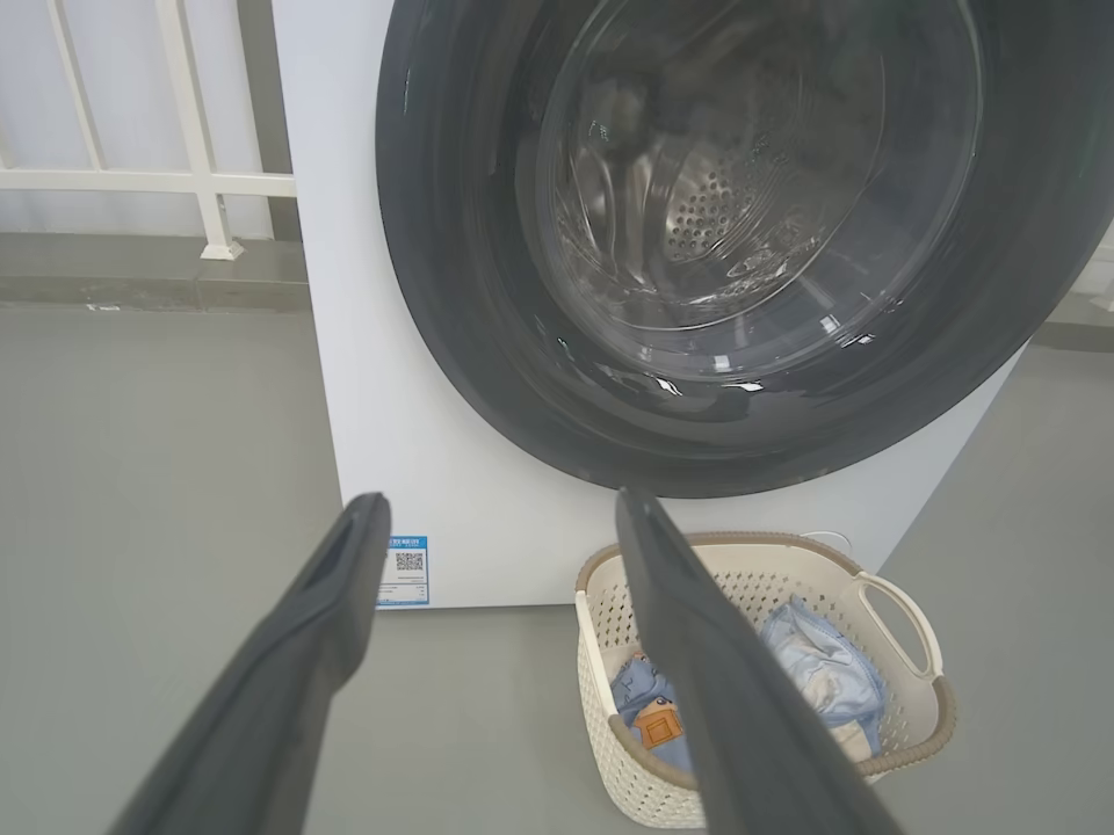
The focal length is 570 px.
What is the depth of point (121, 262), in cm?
107.4
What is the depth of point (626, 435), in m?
0.445
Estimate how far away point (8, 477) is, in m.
0.722
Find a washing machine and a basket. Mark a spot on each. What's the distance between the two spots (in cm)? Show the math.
Washing machine: pixel (702, 224), depth ≈ 43.9 cm
Basket: pixel (769, 566), depth ≈ 57.3 cm
Difference across the image ≈ 32.4 cm
Depth difference = 57.3 - 43.9 = 13.4 cm
Distance = √(difference across the image² + depth difference²) = √(32.4² + 13.4²) = 35.1 cm
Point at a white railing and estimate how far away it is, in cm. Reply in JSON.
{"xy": [202, 181], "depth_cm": 101.0}
